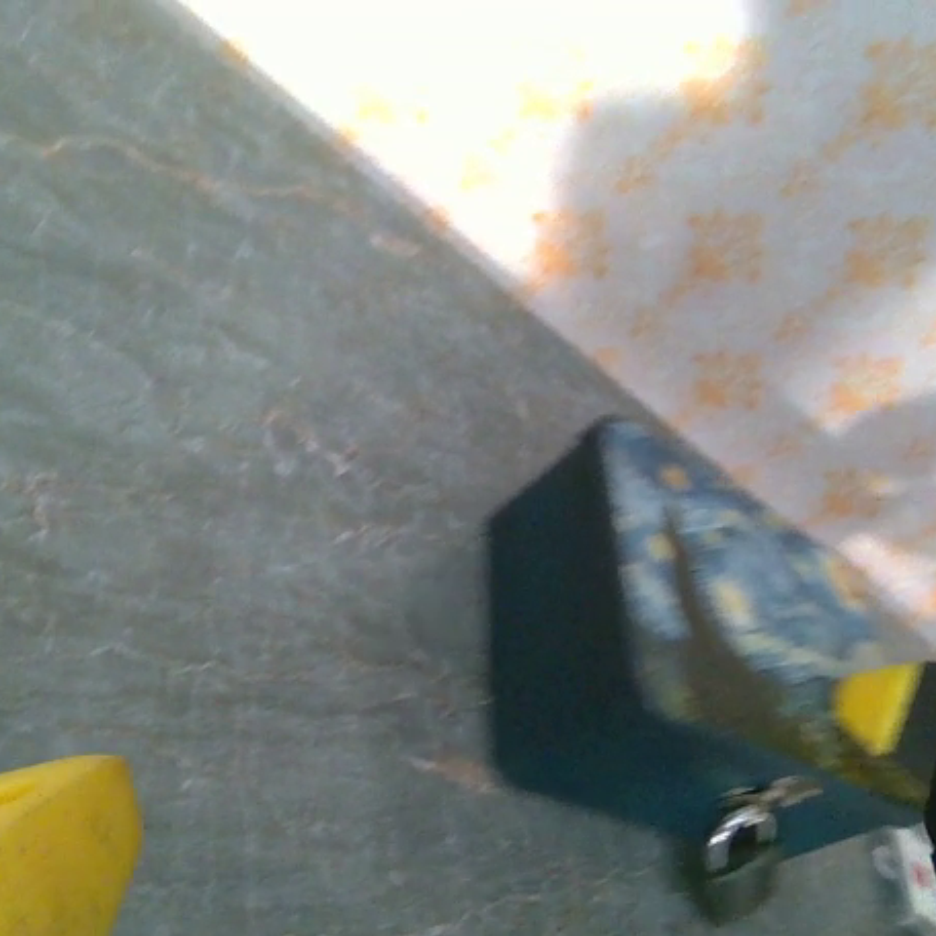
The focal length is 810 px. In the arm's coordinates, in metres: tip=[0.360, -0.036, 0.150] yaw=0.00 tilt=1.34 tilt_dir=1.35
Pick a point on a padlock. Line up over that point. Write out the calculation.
Padlock: pixel (746, 852)
Spot straight below the gripper: below the picture
Error right in the picture ≈ 0.196 m
Error up in the picture ≈ 0.076 m
Picture right, in the arm's axes = (cos(yaw), sin(yaw)) = (cos(0.00), sin(0.00)) = (1.000, 0.000)
Picture up, in the arm's axes = (-sin(yaw), cos(yaw)) = (0.000, 1.000)
Move = error right × picture right + error up × picture up = 0.196 × (1.000, 0.000) + 0.076 × (0.000, 1.000) = (0.196, 0.076) m
Goal = tip + move = (0.360, -0.036) + (0.196, 0.076) = (0.556, 0.040) m
Distance to move = √(0.196² + 0.076²) = 0.210 m
Already lined up (within 0.02 m)? 0.210 ≥ 0.02, so no
